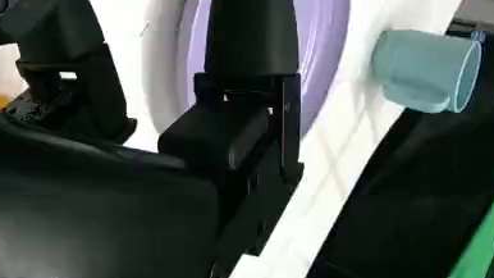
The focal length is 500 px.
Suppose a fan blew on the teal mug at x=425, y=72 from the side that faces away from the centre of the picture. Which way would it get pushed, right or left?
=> left
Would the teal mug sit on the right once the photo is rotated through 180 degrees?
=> no
